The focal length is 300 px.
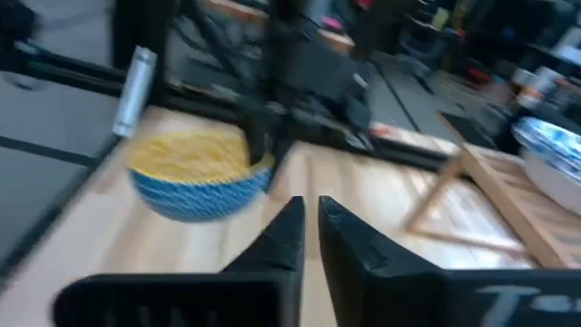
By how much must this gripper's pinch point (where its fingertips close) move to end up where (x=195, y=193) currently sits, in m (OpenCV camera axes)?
(-0.075, 0.003, 0.097)

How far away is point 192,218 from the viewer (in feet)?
0.712

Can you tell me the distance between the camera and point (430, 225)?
1.667 feet

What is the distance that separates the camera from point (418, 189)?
59.4 centimetres

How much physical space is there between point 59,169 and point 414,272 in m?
0.458

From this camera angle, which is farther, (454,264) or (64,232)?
(454,264)

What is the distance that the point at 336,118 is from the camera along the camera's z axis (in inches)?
10.77

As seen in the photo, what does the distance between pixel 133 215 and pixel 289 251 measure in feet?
1.160

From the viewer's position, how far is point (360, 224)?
0.272 feet

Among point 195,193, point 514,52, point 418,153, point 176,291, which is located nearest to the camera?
point 176,291

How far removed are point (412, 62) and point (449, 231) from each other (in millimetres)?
4405

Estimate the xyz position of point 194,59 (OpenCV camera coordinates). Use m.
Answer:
(-0.072, -0.079, 0.227)

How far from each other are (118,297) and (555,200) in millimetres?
418

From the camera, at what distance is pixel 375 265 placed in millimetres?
62

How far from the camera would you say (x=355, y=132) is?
281 mm

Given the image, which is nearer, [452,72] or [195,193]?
[195,193]

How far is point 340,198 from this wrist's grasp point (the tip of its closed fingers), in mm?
405

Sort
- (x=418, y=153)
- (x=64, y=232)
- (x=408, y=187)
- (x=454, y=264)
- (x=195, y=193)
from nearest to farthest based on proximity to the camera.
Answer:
(x=195, y=193)
(x=64, y=232)
(x=454, y=264)
(x=408, y=187)
(x=418, y=153)

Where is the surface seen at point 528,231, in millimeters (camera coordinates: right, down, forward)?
(236, 67, 289)

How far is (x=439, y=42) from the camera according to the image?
4087mm

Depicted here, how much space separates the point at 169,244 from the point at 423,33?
4.672 meters

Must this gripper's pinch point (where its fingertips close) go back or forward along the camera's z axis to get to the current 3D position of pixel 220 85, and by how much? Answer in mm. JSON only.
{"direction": "forward", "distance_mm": 124}

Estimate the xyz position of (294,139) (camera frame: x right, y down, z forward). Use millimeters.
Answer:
(5, -21, 268)

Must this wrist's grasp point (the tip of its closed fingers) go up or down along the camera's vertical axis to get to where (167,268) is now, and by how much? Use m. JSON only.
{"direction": "down", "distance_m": 0.095}

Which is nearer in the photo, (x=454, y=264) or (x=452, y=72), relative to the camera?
(x=454, y=264)

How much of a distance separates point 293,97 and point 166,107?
40.1cm

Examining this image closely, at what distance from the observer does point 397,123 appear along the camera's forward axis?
282.6 centimetres
